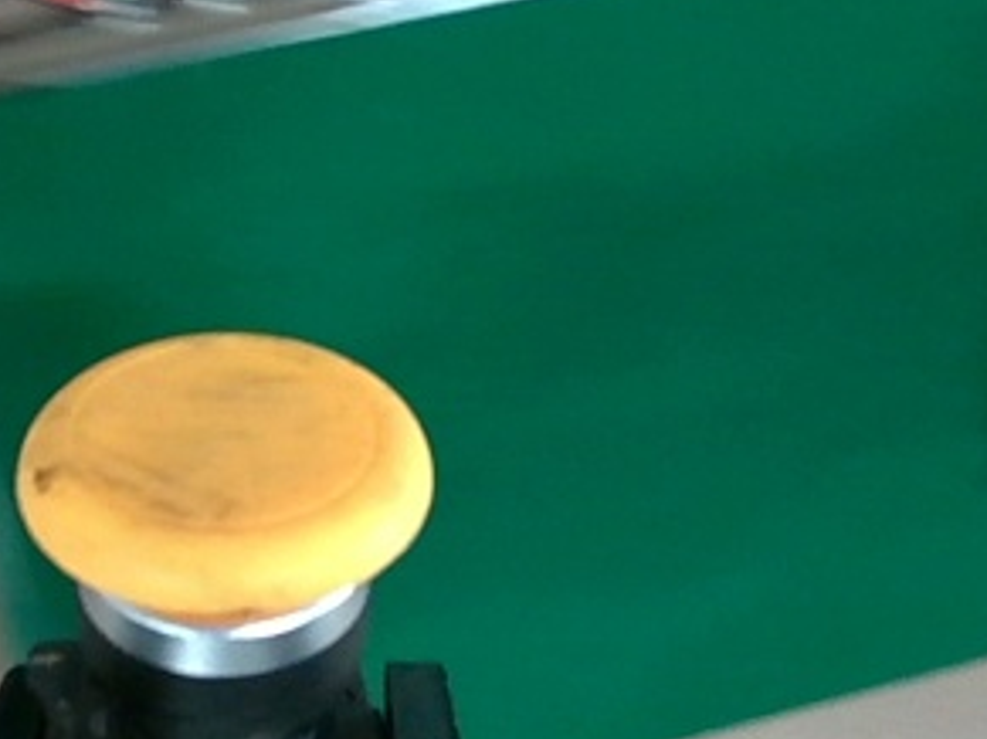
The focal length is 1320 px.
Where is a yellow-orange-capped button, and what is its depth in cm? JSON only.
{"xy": [218, 479], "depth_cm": 12.2}
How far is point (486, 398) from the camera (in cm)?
22.0
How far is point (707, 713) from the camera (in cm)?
24.8
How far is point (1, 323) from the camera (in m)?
0.204
